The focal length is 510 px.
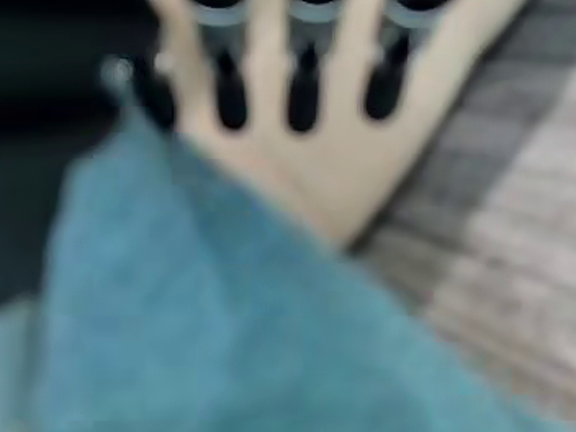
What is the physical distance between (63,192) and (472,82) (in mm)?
398

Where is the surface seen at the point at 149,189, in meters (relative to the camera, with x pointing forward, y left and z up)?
(0.115, 0.031, 0.006)

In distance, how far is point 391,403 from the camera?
0.100 metres

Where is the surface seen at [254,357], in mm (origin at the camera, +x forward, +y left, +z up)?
(99, 6, -27)

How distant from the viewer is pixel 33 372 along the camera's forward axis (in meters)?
0.074

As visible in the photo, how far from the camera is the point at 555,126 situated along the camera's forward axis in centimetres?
34.7

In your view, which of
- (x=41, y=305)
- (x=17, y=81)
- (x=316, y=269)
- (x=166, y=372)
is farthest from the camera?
(x=316, y=269)

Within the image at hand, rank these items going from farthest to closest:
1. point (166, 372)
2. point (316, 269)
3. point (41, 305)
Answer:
1. point (316, 269)
2. point (166, 372)
3. point (41, 305)

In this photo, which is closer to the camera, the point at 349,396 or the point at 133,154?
the point at 349,396

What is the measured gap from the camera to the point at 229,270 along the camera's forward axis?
0.360 feet

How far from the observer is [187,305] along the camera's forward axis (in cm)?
10.2

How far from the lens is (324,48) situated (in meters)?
0.124

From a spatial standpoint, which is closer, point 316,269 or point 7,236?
point 7,236

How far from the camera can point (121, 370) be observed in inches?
3.66

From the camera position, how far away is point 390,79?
122 millimetres

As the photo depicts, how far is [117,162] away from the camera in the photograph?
11.6cm

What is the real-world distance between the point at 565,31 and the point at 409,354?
1.195ft

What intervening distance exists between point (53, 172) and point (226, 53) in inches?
2.95

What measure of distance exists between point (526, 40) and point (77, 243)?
397 mm

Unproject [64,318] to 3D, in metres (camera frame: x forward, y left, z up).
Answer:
(0.096, 0.042, -0.019)

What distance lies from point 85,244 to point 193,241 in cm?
2.2

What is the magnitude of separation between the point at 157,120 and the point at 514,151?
11.63 inches

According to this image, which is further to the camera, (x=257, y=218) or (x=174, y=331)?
(x=257, y=218)
